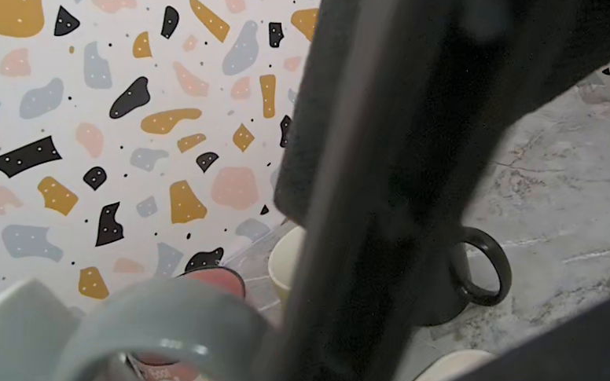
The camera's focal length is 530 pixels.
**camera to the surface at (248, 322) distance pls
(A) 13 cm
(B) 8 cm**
(B)

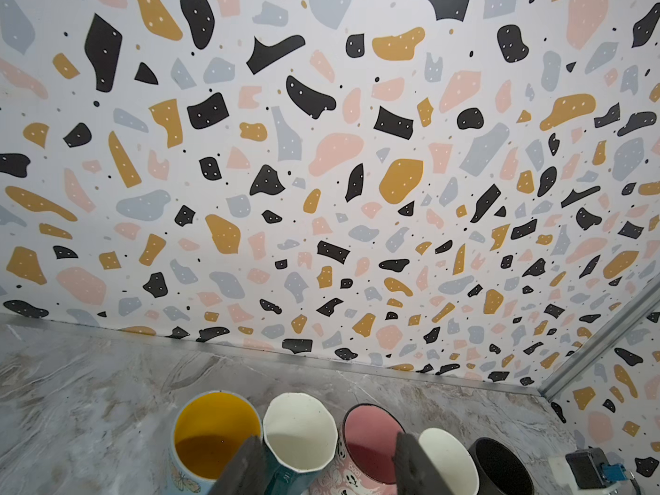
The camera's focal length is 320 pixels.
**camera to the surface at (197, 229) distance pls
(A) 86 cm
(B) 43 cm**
(B)

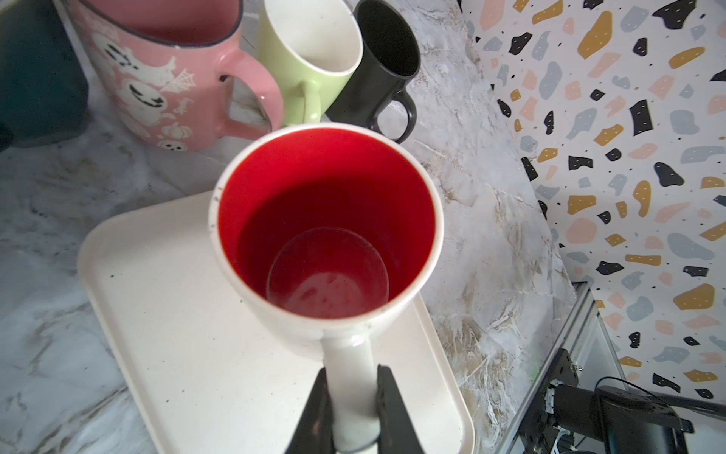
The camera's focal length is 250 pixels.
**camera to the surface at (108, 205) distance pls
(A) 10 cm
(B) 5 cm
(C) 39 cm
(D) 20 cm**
(D)

